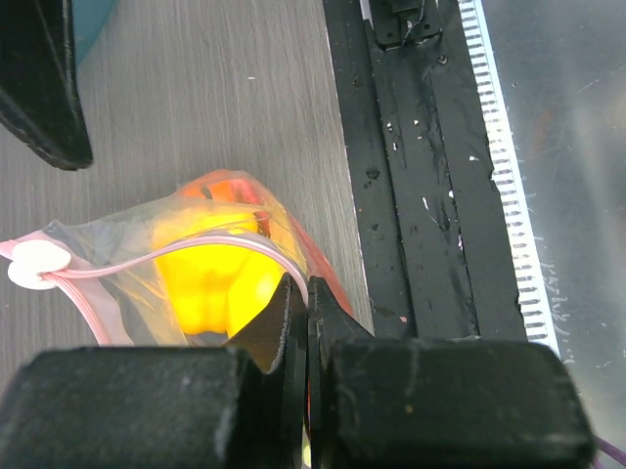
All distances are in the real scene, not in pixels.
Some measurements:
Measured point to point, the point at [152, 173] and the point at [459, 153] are 35 centimeters apart.
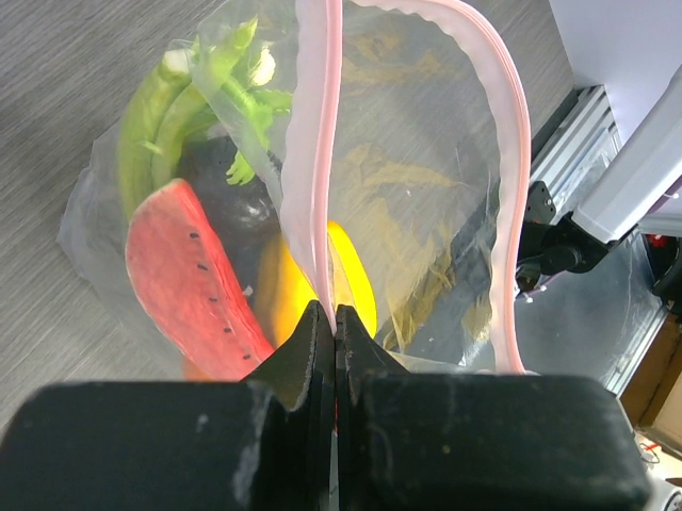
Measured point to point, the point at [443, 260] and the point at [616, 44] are 43 centimeters apart.
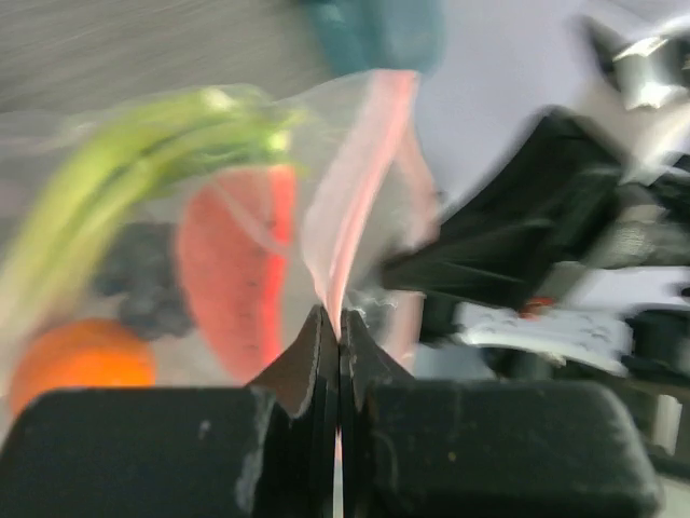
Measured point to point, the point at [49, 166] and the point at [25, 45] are 16 centimeters apart.
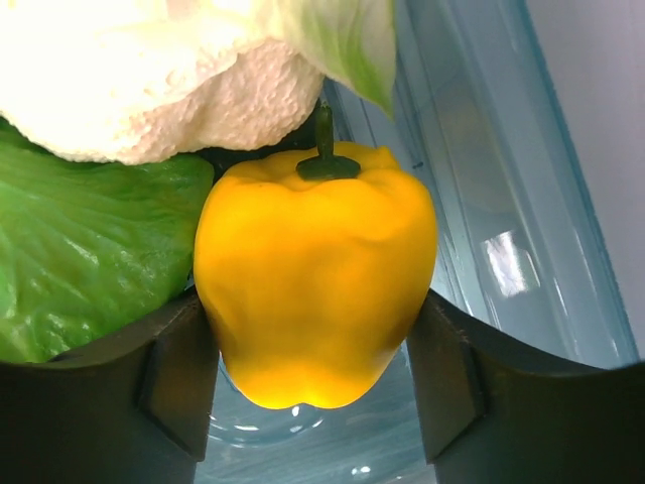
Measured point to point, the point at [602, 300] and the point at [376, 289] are 14 centimeters apart.
